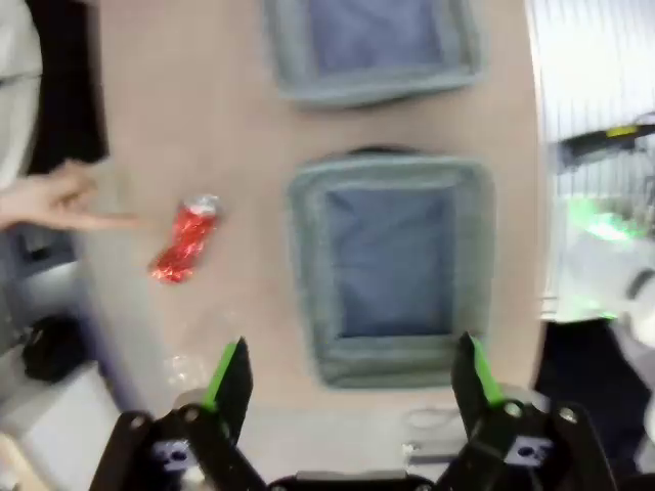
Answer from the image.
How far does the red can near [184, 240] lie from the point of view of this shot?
45.3cm
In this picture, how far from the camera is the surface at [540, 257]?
44.4cm
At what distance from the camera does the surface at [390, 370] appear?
48.4cm
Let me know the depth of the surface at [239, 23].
39.5cm
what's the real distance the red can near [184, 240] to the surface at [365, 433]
157.0cm
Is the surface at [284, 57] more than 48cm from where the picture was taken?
no
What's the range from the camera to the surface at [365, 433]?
167.9cm
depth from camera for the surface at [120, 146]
46.5cm
